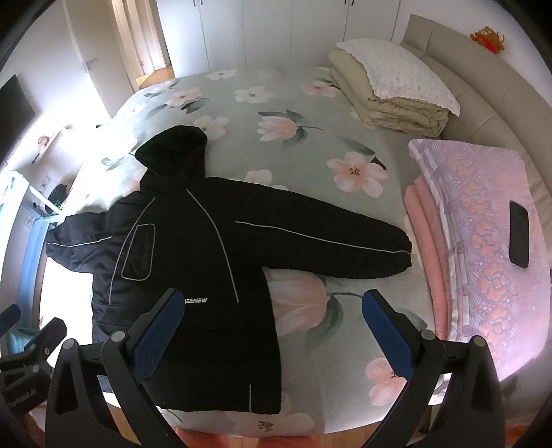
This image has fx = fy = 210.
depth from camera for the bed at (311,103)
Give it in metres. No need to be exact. 0.80m.
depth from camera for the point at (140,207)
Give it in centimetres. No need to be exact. 56cm.
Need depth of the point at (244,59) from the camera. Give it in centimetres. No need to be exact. 142cm.
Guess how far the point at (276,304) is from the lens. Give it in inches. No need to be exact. 18in.
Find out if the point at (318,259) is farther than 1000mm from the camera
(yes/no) No.
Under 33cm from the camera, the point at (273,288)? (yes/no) No.
